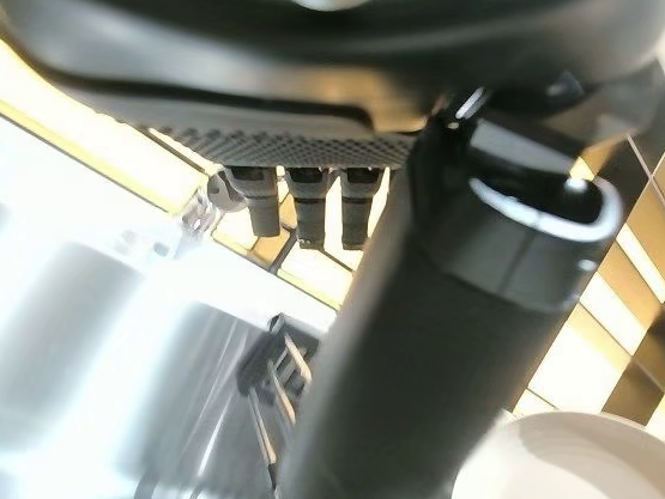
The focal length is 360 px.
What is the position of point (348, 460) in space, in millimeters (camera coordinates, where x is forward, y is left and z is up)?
(69, -3, -41)

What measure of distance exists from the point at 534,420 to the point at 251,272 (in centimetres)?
31.9

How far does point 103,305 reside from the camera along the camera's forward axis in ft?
1.079

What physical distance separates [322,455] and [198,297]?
12.13 inches

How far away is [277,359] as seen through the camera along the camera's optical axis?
1.199 ft

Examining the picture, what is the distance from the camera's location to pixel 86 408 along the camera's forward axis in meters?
0.346

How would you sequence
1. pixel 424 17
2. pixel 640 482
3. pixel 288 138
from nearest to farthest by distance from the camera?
pixel 424 17, pixel 288 138, pixel 640 482

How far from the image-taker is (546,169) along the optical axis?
50mm

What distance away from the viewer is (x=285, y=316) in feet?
1.296

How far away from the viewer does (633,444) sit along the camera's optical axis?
0.938 ft

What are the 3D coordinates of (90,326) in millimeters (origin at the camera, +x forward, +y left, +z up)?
(330, 211, -68)

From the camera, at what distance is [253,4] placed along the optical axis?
0.041 m

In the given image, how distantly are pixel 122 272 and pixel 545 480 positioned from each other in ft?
1.359

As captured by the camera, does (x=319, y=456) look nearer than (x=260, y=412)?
Yes

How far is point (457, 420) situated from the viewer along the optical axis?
59 mm

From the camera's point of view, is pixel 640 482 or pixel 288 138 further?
pixel 640 482

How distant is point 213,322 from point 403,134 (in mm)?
342

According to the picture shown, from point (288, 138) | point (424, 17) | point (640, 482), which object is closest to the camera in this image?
point (424, 17)

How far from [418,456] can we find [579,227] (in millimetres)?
47

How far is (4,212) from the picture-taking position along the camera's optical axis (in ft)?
0.960

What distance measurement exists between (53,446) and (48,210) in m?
0.220

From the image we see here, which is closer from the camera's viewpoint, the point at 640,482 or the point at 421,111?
the point at 421,111

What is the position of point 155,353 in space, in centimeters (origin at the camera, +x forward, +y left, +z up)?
(35.1, 16.7, -9.9)
